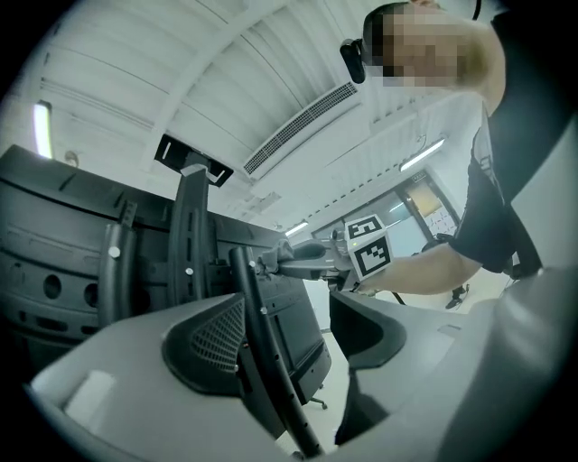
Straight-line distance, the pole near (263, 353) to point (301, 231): 3.9 m.
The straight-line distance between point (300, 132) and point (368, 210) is 3.0 m.
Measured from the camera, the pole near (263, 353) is 0.2 m away.
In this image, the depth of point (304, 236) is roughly 4.0 m.
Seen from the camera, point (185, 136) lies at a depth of 1.0 m.
